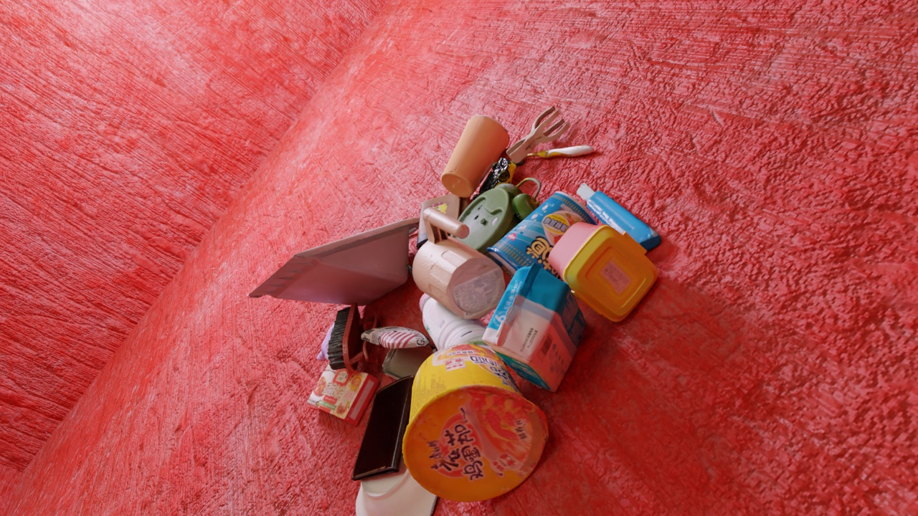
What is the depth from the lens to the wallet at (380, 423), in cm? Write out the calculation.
Opposite edges: (412, 376), (353, 479)
Actual span parallel to the image plane ≈ 14.8 cm
Apparent span = √((412 - 353)² + (479 - 376)²) = 119 px
Focal length ≈ 660 px
Distance = focal length × actual span / apparent span = 660 × 14.8 / 119 = 82.1 cm
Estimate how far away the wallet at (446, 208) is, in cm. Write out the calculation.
Opposite edges: (417, 234), (462, 202)
Actual span parallel to the image plane ≈ 8.9 cm
Apparent span = √((462 - 417)² + (234 - 202)²) = 55 px
Distance = focal length × actual span / apparent span = 660 × 8.9 / 55 = 106.8 cm
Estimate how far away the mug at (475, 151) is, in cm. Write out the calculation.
Opposite edges: (494, 119), (456, 195)
Actual span parallel to the image plane ≈ 13.9 cm
Apparent span = √((494 - 456)² + (195 - 119)²) = 85 px
Distance = focal length × actual span / apparent span = 660 × 13.9 / 85 = 107.9 cm
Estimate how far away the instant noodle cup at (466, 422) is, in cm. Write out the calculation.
Opposite edges: (474, 344), (474, 501)
Actual span parallel to the image plane ≈ 16.3 cm
Apparent span = 501 - 344 = 157 px
Distance = focal length × actual span / apparent span = 660 × 16.3 / 157 = 68.5 cm
